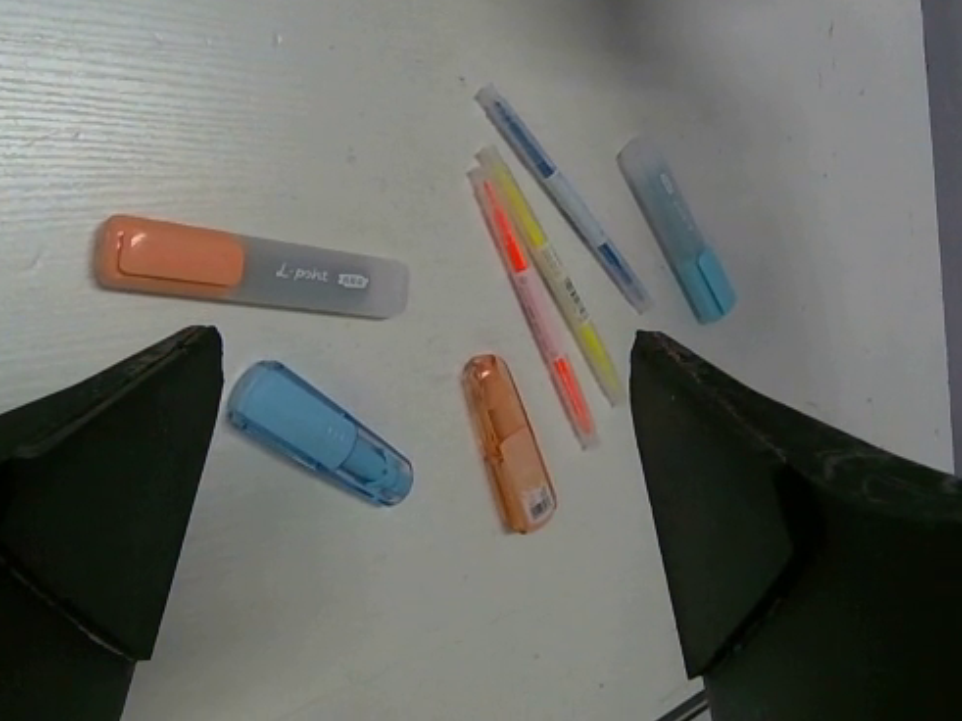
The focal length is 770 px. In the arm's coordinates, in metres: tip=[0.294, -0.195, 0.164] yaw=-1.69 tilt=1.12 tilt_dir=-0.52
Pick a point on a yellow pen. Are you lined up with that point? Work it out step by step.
Yellow pen: at (496, 169)
Where the gripper would land, going straight down: (163, 340)
Error right in the image ~ 0.144 m
Error up in the image ~ 0.078 m
Image right, in the arm's axes = (cos(yaw), sin(yaw)) = (cos(-1.69), sin(-1.69)) = (-0.119, -0.993)
Image up, in the arm's axes = (-sin(yaw), cos(yaw)) = (0.993, -0.119)
Move = error right * image right + error up * image up = 0.144 * (-0.119, -0.993) + 0.078 * (0.993, -0.119) = (0.060, -0.152) m
Target = tip + move = (0.294, -0.195) + (0.060, -0.152) = (0.354, -0.347) m
Distance to move = sqrt(0.060**2 + (-0.152)**2) = 0.163 m
Lined up (within 0.02 m)? 0.163 >= 0.02, so no
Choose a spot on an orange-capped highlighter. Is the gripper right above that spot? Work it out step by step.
Orange-capped highlighter: at (157, 257)
Where the gripper would land, going straight down: (163, 340)
Error right in the image ~ -0.008 m
Error up in the image ~ 0.027 m
Image right, in the arm's axes = (cos(yaw), sin(yaw)) = (cos(-1.69), sin(-1.69)) = (-0.119, -0.993)
Image up, in the arm's axes = (-sin(yaw), cos(yaw)) = (0.993, -0.119)
Move = error right * image right + error up * image up = -0.008 * (-0.119, -0.993) + 0.027 * (0.993, -0.119) = (0.028, 0.005) m
Target = tip + move = (0.294, -0.195) + (0.028, 0.005) = (0.322, -0.190) m
Distance to move = sqrt(0.028**2 + 0.005**2) = 0.028 m
Lined up (within 0.02 m)? 0.028 >= 0.02, so no
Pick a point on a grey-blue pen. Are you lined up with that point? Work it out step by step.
Grey-blue pen: at (500, 114)
Where the gripper would land, going straight down: (163, 340)
Error right in the image ~ 0.147 m
Error up in the image ~ 0.104 m
Image right, in the arm's axes = (cos(yaw), sin(yaw)) = (cos(-1.69), sin(-1.69)) = (-0.119, -0.993)
Image up, in the arm's axes = (-sin(yaw), cos(yaw)) = (0.993, -0.119)
Move = error right * image right + error up * image up = 0.147 * (-0.119, -0.993) + 0.104 * (0.993, -0.119) = (0.086, -0.158) m
Target = tip + move = (0.294, -0.195) + (0.086, -0.158) = (0.380, -0.353) m
Distance to move = sqrt(0.086**2 + (-0.158)**2) = 0.180 m
Lined up (within 0.02 m)? 0.180 >= 0.02, so no
